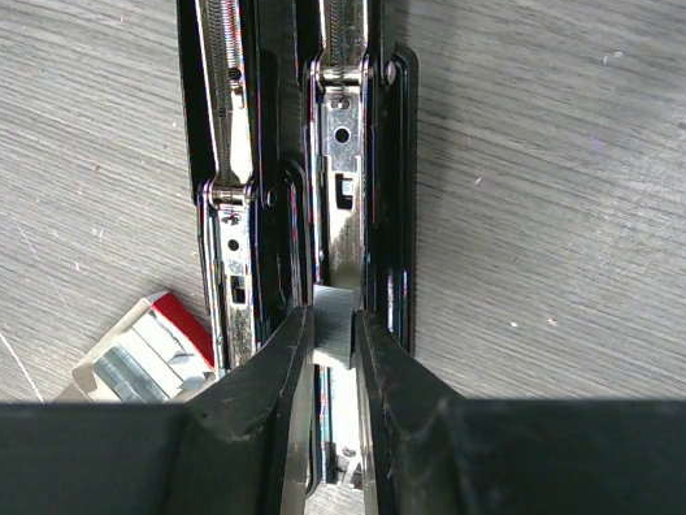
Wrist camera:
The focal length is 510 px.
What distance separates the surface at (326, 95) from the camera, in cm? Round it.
about 13 centimeters

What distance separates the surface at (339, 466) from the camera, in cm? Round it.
about 17 centimeters

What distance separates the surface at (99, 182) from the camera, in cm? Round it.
about 20 centimeters

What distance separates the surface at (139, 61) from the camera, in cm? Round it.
about 18 centimeters

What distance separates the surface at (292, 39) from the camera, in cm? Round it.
about 16 centimeters

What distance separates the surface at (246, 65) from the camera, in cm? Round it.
about 14 centimeters

